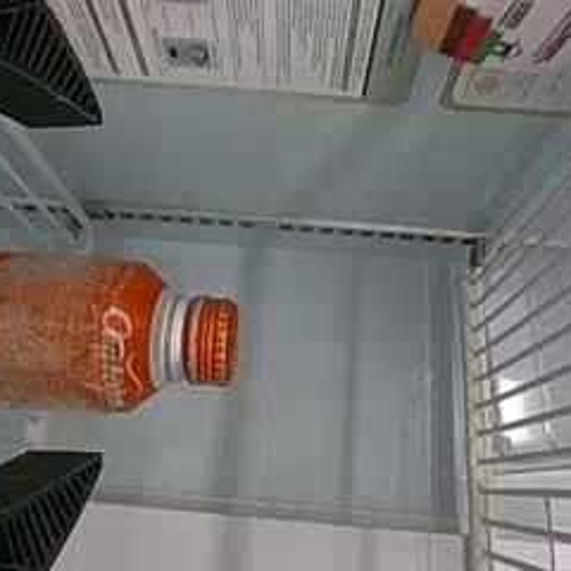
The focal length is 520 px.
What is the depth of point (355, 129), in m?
0.265
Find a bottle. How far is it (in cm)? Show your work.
Location: (36, 331)
Edges: (62, 411), (71, 256)
Apparent size = √((71 − 62)² + (411 − 256)²) = 155 px
Actual size ≈ 6.2 cm
Distance from the camera = focal length × actual size / apparent size = 520 × 6.2 / 155 = 20.8 cm
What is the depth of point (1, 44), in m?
0.130
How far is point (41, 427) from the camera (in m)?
0.326
